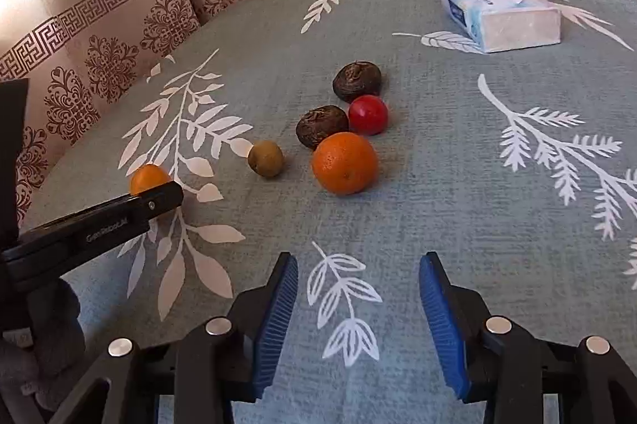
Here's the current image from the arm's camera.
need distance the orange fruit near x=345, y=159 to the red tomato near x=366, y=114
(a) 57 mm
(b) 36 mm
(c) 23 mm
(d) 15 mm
(a)
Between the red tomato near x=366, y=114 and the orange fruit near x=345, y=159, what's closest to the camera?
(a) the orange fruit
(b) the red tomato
(a)
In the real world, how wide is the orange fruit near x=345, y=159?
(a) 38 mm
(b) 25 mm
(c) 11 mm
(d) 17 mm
(a)
